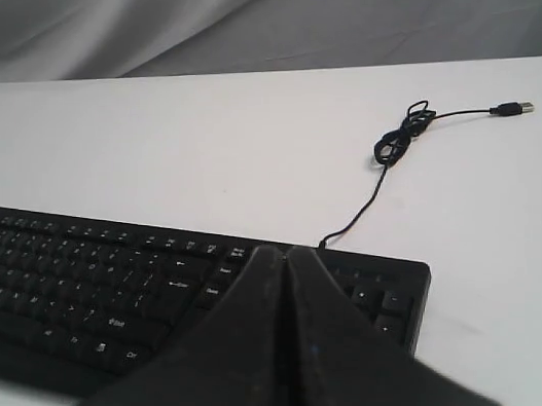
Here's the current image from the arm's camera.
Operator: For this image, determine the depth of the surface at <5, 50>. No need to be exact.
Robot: 1082 mm
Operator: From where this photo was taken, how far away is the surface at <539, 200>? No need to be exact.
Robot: 382 mm
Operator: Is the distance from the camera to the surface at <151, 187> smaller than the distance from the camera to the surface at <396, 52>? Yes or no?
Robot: Yes
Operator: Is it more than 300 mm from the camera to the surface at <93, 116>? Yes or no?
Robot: Yes
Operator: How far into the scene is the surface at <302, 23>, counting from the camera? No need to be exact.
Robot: 978 mm
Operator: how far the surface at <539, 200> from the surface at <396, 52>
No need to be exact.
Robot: 644 mm
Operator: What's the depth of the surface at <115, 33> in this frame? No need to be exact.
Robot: 1051 mm
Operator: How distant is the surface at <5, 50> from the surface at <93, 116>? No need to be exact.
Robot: 543 mm
